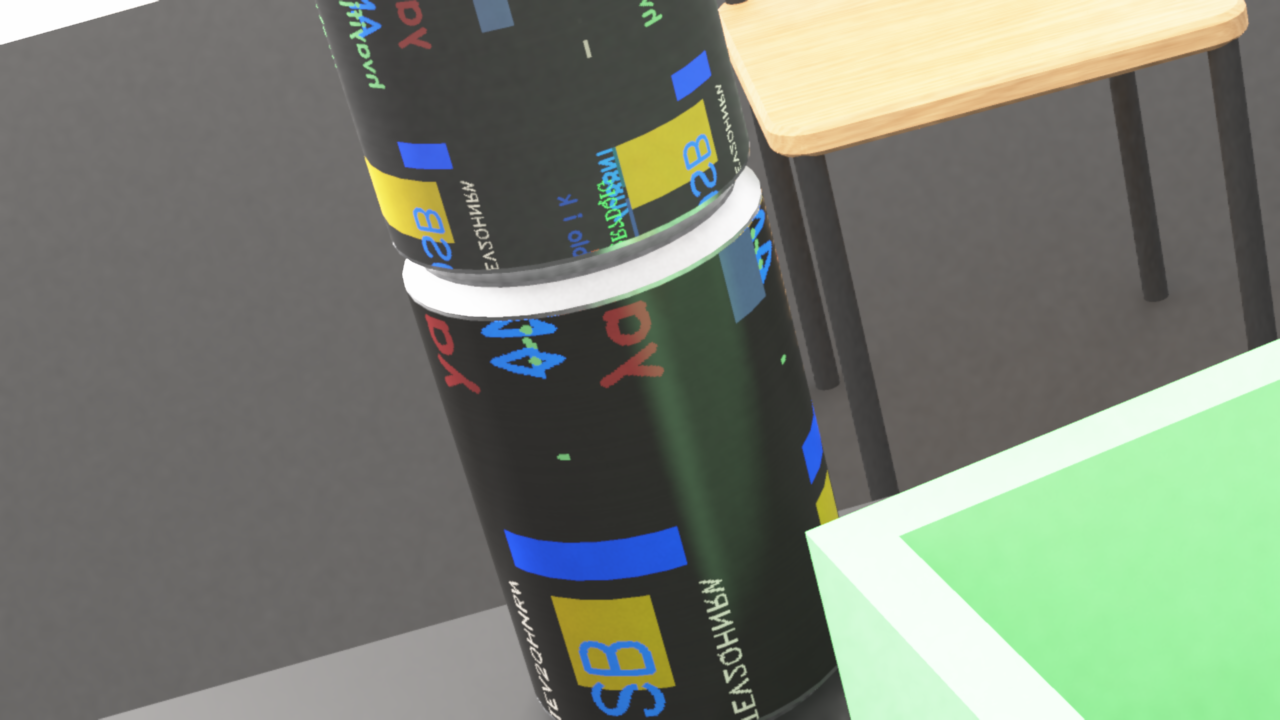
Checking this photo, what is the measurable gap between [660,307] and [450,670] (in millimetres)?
134

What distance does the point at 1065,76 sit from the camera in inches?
78.58

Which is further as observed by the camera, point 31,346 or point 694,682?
point 31,346

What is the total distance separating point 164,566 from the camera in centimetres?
254.9

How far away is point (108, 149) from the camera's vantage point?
12.907 feet

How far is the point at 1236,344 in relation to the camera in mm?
2411

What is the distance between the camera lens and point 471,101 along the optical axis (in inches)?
16.12

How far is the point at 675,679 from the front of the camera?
462mm

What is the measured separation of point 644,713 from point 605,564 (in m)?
0.037

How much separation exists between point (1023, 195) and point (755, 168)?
17.23 inches

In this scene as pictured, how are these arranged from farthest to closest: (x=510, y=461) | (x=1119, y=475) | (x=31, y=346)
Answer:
1. (x=31, y=346)
2. (x=510, y=461)
3. (x=1119, y=475)

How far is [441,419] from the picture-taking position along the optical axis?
2.707m

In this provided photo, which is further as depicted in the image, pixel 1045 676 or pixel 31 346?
pixel 31 346

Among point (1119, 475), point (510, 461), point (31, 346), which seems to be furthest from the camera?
point (31, 346)

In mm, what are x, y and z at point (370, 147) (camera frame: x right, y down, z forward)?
(-51, -40, 433)

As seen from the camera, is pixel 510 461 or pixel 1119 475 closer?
pixel 1119 475

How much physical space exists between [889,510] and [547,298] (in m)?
0.078

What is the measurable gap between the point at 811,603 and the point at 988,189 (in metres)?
2.489

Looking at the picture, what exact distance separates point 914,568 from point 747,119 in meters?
2.981

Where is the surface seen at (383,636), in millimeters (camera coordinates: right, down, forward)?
(-260, 280, 2306)

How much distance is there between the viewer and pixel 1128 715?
418 mm

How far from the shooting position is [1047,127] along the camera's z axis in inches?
119.66

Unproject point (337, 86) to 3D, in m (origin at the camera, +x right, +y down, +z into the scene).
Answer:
(-0.523, -0.473, 3.936)
